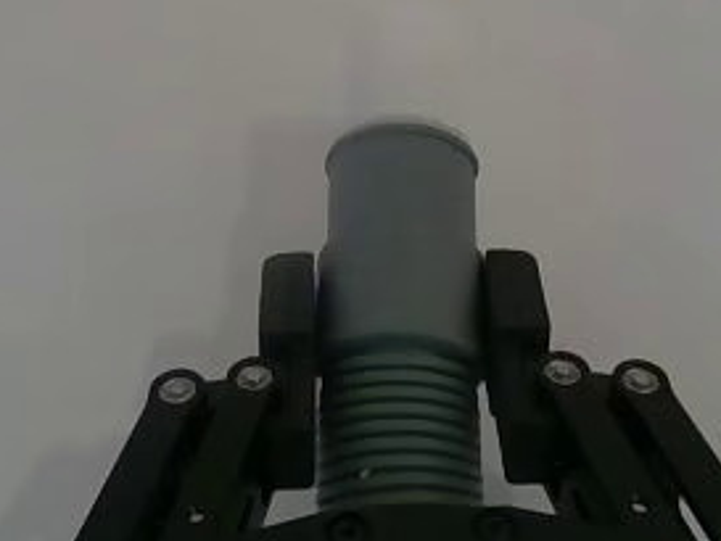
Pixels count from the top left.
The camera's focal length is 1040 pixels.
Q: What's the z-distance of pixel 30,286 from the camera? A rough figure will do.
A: 24 cm
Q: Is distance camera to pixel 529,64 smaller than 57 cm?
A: Yep
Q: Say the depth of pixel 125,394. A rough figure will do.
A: 22 cm
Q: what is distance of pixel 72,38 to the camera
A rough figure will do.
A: 28 cm
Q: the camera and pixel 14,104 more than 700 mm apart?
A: Nope
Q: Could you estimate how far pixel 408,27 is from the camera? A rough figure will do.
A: 26 cm
